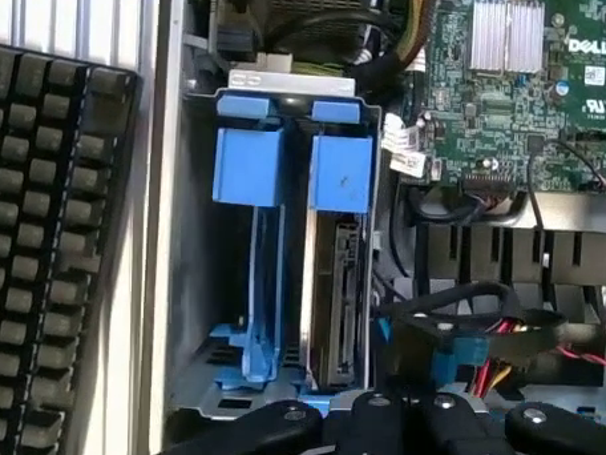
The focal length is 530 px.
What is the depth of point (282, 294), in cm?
22.8
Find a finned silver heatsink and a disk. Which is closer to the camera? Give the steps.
Finned silver heatsink: at (509, 36), depth ≈ 31.9 cm
Disk: at (336, 301), depth ≈ 19.5 cm
Comparison: 19.5 < 31.9
Answer: disk
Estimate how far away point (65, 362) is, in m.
0.308
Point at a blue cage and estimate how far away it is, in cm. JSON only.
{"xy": [249, 161], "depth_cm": 18.5}
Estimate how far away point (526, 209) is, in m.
0.337
